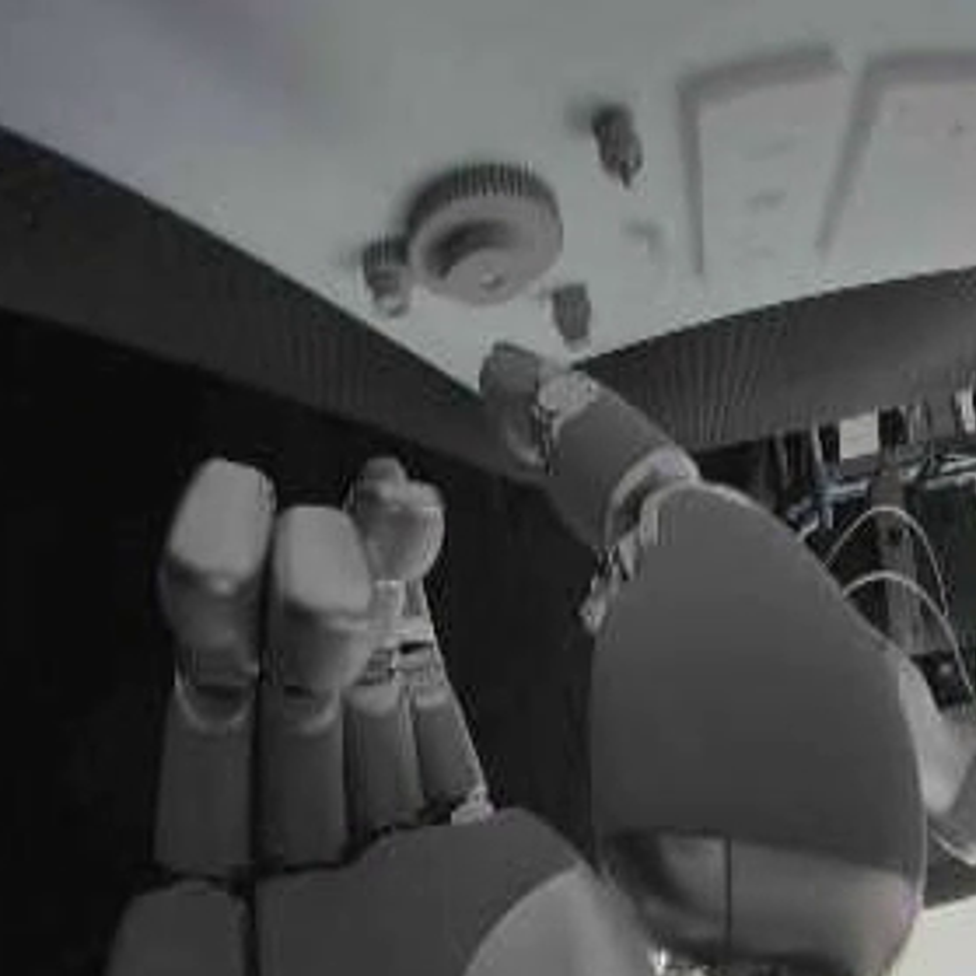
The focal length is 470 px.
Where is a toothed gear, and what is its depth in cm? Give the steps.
Position in the image: (474, 232)
Endpoints: (484, 166), (484, 302)
Apparent size = 302 - 166 = 136 px
Real size ≈ 4.5 cm
Distance = focal length × real size / apparent size = 470 × 4.5 / 136 = 15.6 cm
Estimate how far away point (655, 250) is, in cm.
18.9
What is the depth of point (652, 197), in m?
0.162
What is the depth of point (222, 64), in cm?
8.5
